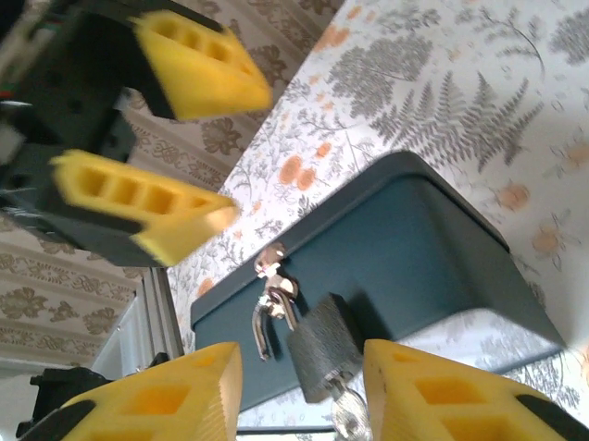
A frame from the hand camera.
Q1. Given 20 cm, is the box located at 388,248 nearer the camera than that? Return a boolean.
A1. True

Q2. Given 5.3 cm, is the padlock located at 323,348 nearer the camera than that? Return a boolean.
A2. False

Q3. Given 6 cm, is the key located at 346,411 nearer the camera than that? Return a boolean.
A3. False

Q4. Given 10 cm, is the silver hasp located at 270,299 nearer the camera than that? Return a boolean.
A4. False

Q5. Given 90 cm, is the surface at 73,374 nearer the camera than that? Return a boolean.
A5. True

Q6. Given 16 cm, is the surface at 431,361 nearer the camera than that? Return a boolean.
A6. True

